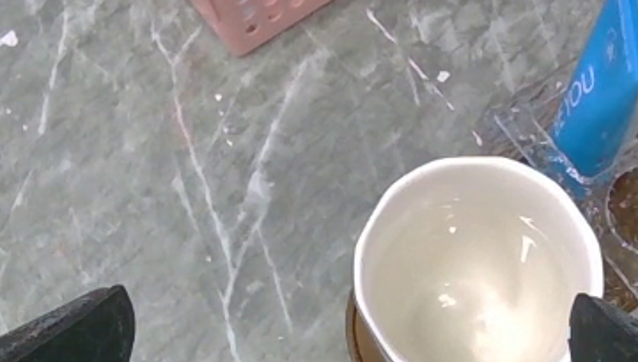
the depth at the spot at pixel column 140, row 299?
Approx. 0.404 m
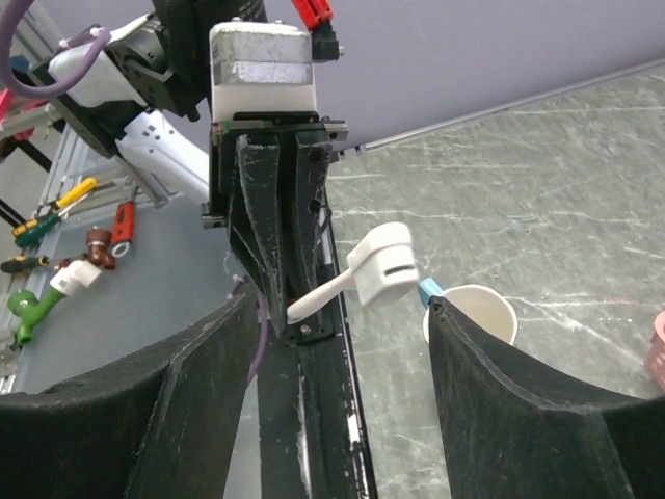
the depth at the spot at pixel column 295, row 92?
Approx. 0.239 m
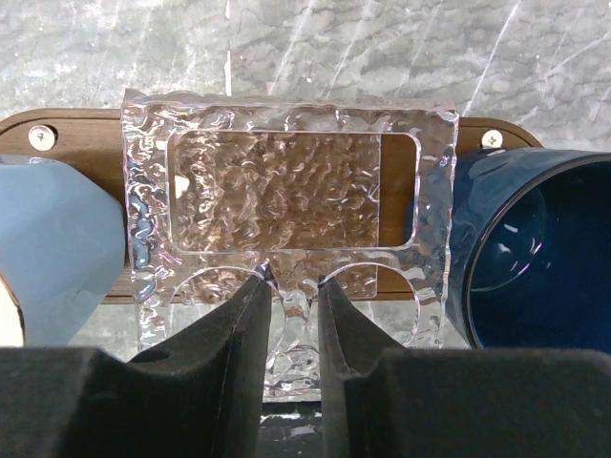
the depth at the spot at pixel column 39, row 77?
Approx. 0.215 m
